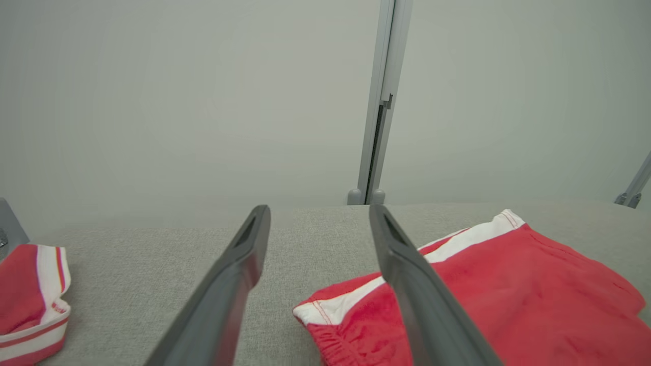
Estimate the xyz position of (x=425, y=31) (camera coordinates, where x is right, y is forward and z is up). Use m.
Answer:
(0.230, 0.573, 0.378)

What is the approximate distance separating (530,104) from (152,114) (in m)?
1.003

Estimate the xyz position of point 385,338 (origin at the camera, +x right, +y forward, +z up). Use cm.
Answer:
(3.6, 15.1, -9.0)

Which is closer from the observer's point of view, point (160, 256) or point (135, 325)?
point (135, 325)

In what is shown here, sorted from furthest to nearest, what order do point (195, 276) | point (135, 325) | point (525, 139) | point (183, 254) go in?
1. point (525, 139)
2. point (183, 254)
3. point (195, 276)
4. point (135, 325)

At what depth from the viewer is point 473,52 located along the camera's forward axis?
60.7 cm

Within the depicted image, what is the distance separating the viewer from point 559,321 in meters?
0.187

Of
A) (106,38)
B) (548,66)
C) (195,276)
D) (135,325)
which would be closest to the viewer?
(135,325)

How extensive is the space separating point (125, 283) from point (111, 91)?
54.0 centimetres

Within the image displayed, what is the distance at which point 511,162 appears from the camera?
0.774 m

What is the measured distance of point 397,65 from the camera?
60.4cm

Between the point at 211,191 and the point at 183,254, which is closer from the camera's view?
the point at 183,254

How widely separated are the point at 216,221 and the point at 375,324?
10.69 inches

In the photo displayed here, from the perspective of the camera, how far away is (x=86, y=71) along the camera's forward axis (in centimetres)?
52.5

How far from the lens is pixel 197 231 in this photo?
12.86 inches

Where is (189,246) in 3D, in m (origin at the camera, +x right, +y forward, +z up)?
(-0.164, 0.293, -0.064)

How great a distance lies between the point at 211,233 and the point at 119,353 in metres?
0.162

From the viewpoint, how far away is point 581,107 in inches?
27.96

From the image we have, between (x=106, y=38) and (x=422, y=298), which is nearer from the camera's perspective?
(x=422, y=298)

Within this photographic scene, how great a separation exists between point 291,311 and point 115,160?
0.685m

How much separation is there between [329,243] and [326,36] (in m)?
0.487

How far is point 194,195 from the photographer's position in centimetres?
69.7

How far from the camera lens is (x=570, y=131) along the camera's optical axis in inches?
29.37
